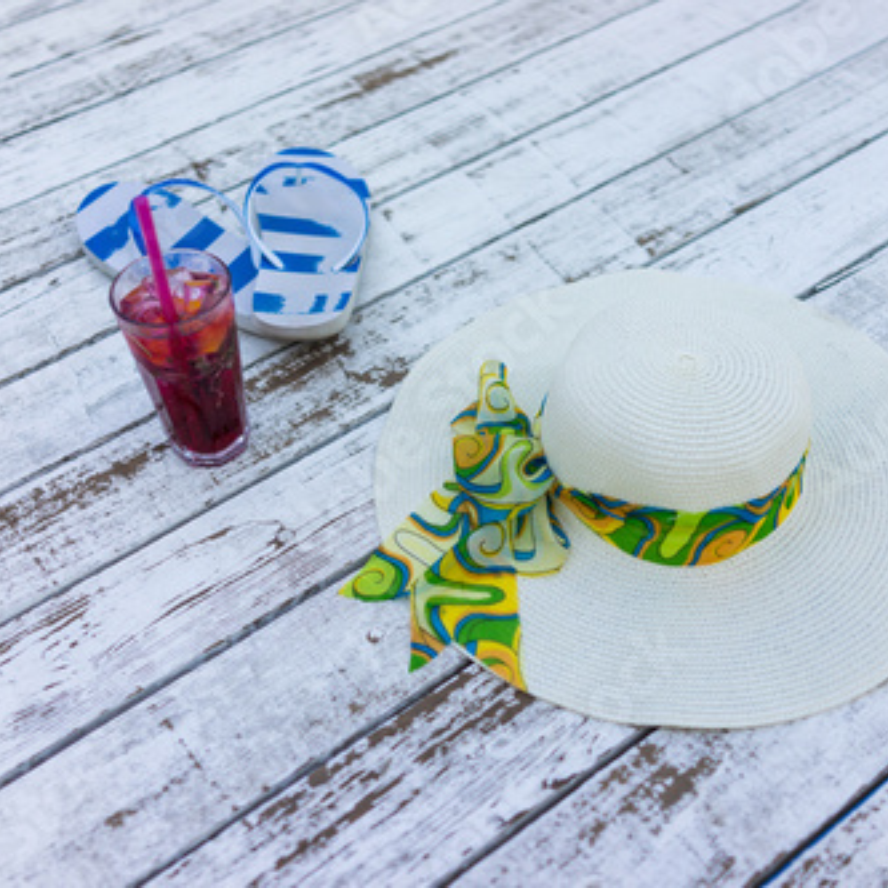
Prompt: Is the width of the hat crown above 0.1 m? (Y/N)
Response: Y.

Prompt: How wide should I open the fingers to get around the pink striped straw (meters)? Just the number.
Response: 0.008

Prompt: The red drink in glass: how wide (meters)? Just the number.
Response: 0.071

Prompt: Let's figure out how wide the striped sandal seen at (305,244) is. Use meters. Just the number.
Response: 0.104

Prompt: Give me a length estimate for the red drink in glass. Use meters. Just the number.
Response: 0.150

